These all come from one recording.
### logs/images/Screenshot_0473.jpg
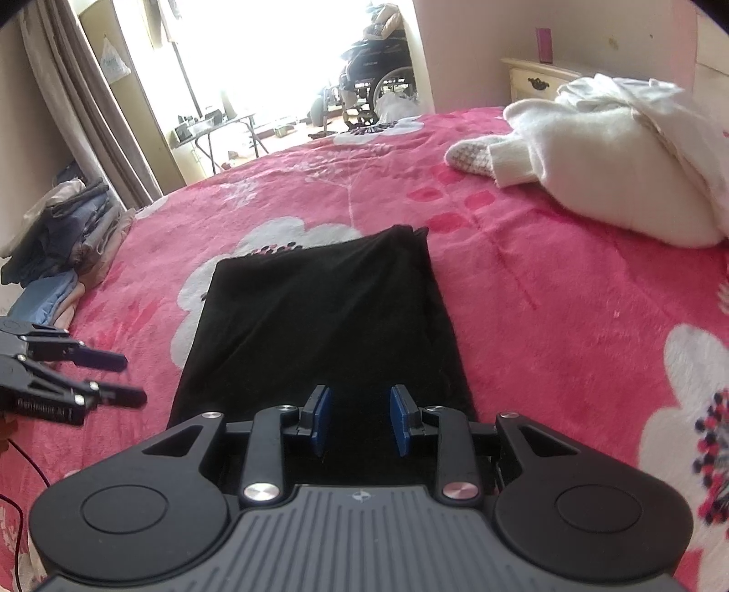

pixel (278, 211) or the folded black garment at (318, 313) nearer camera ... folded black garment at (318, 313)
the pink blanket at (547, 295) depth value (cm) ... 26.2
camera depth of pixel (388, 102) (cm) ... 166.6
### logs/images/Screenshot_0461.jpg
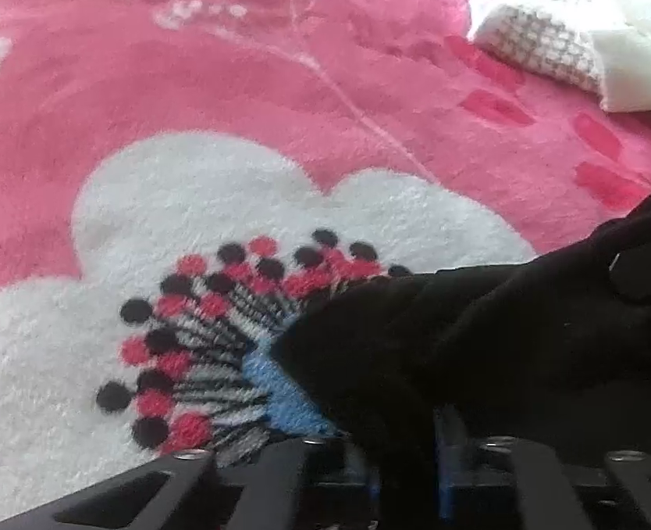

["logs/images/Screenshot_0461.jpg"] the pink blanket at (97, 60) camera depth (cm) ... 28.1
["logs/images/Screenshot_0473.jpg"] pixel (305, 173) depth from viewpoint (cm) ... 56.1
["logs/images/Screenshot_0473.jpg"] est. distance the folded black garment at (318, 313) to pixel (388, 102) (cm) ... 183.7
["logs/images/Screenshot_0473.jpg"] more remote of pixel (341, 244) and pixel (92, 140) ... pixel (92, 140)
